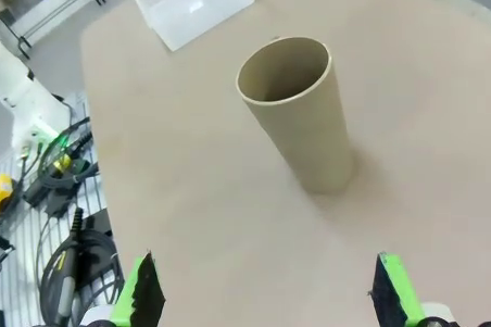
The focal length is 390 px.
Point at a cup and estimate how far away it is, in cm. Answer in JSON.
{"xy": [298, 112], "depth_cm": 31.6}
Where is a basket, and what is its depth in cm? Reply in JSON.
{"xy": [164, 27], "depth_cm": 67.8}
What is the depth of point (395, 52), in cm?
51.2
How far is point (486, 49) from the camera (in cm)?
46.0
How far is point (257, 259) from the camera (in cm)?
40.4
